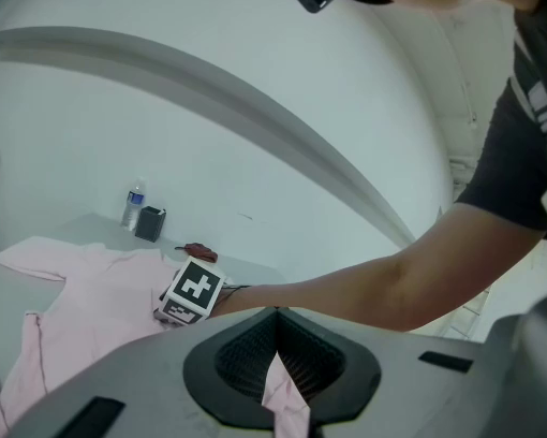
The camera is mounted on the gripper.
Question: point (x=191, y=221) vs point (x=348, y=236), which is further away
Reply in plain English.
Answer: It's point (x=348, y=236).

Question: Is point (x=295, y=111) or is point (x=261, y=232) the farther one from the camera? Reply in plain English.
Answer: Point (x=261, y=232) is the more distant one.

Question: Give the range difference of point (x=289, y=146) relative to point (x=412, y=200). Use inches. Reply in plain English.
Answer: My estimate is -16.5in.

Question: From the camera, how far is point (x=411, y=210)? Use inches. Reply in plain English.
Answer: Approximately 49.6in.

